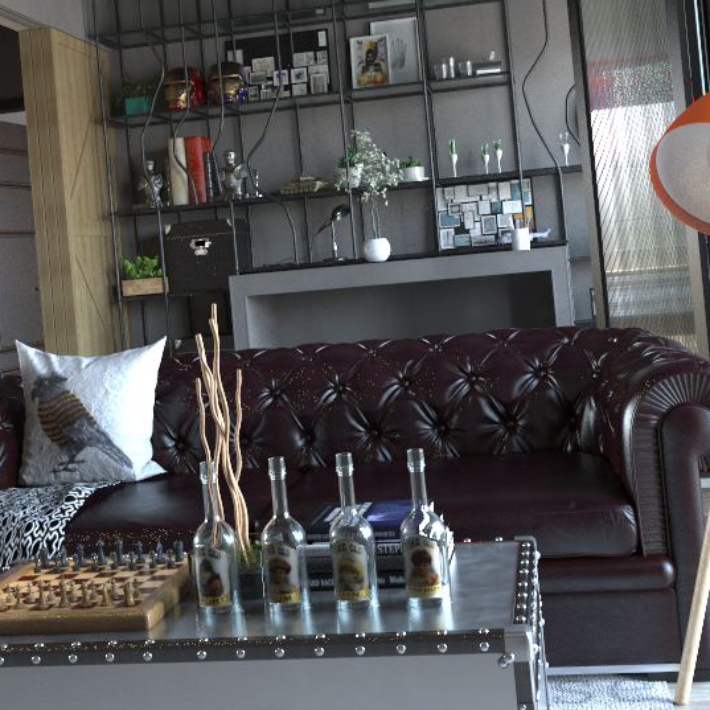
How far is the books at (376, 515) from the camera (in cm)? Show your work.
Edge pixels: (300, 522), (404, 518)
Actual size: about 21.7 cm
Apparent size = sqrt((404 - 300)^2 + (522 - 518)^2) = 104 px
Focal length: about 1170 px
Depth = focal length * actual size / apparent size = 1170 * 21.7 / 104 = 244.1 cm
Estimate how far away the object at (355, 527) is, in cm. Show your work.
Edge pixels: (345, 452), (359, 609)
Actual size: about 29.7 cm
Apparent size = sqrt((359 - 345)^2 + (609 - 452)^2) = 158 px
Depth = focal length * actual size / apparent size = 1170 * 29.7 / 158 = 219.9 cm
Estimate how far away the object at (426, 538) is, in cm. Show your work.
Edge pixels: (419, 447), (432, 607)
Actual size: about 29.7 cm
Apparent size = sqrt((432 - 419)^2 + (607 - 447)^2) = 161 px
Depth = focal length * actual size / apparent size = 1170 * 29.7 / 161 = 215.8 cm
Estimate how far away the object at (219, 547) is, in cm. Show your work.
Edge pixels: (209, 462), (215, 615)
Actual size: about 29.4 cm
Apparent size = sqrt((215 - 209)^2 + (615 - 462)^2) = 153 px
Depth = focal length * actual size / apparent size = 1170 * 29.4 / 153 = 224.8 cm
